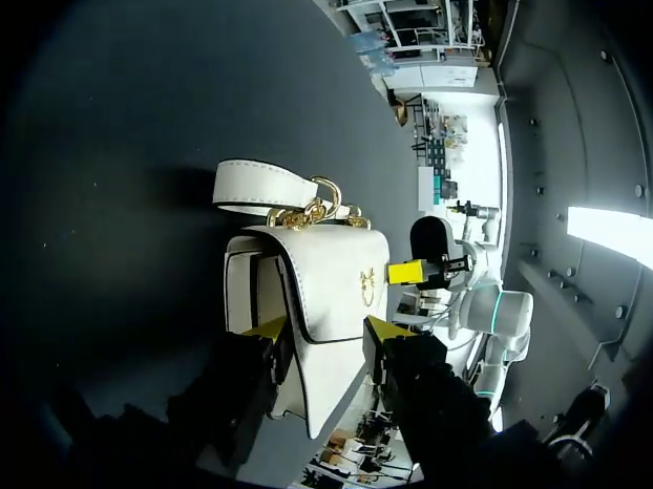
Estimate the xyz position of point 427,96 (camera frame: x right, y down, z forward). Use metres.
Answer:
(2.367, -3.456, 3.940)

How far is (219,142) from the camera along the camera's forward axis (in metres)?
0.111

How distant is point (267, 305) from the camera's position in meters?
0.134

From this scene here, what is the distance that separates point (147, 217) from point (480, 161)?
5.867 metres

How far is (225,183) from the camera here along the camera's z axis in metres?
0.088

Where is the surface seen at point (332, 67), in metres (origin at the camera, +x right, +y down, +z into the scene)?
(0.007, -0.225, 0.217)

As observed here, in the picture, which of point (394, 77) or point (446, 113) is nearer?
point (394, 77)

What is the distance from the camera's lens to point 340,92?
0.800 feet

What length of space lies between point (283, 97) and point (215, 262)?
0.463 feet

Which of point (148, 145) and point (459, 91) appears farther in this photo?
point (459, 91)

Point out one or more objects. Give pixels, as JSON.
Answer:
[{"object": "gold chain", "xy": [316, 209]}, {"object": "white strap", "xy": [259, 184]}]

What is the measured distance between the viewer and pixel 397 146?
1.991ft

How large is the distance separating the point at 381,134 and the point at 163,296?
48.1cm

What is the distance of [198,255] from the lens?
110 mm

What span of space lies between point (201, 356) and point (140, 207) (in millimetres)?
93

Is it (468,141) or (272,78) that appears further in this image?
(468,141)

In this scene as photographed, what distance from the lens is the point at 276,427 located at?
0.176 meters

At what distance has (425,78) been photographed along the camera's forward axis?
125.37 inches
